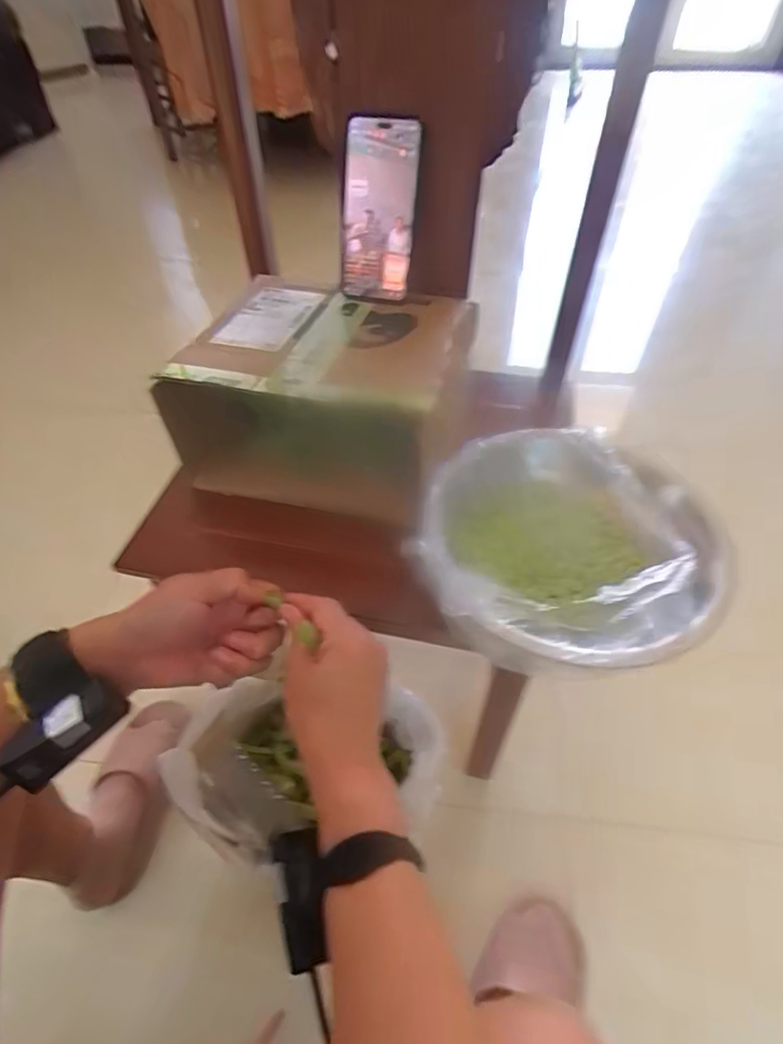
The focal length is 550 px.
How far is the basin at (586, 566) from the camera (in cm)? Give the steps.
Edges: (406, 551), (727, 551)
Real span ≈ 27.4 cm
Apparent span = 727 - 406 = 321 px
Depth = focal length · real span / apparent span = 550 · 27.4 / 321 = 46.9 cm
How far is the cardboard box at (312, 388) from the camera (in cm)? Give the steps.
Edges: (152, 377), (457, 427)
Real span ≈ 32.6 cm
Apparent span = √((457 - 152)² + (427 - 377)²) = 309 px
Depth = focal length · real span / apparent span = 550 · 32.6 / 309 = 58.0 cm
